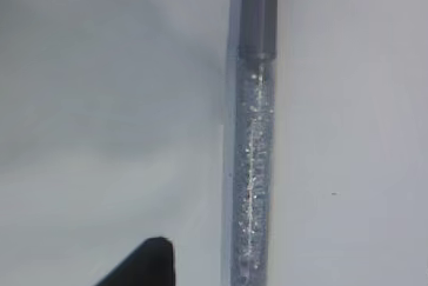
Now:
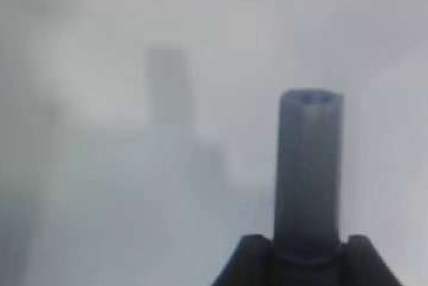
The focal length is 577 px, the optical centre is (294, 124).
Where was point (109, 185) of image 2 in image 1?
out of view
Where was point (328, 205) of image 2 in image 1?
moved
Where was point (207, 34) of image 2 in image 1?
out of view
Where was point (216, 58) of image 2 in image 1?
out of view
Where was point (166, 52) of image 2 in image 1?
out of view
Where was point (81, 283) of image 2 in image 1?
out of view
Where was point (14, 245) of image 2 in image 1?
out of view
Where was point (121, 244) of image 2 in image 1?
out of view
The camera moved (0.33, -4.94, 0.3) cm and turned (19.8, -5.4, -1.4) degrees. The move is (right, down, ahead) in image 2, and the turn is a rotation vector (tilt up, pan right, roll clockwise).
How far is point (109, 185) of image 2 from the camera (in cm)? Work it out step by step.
In image 1: out of view, so can't triangulate
Depth ≈ 19.5 cm
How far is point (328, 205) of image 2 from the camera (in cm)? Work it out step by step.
In image 1: it moved, so can't triangulate
Depth ≈ 10.4 cm
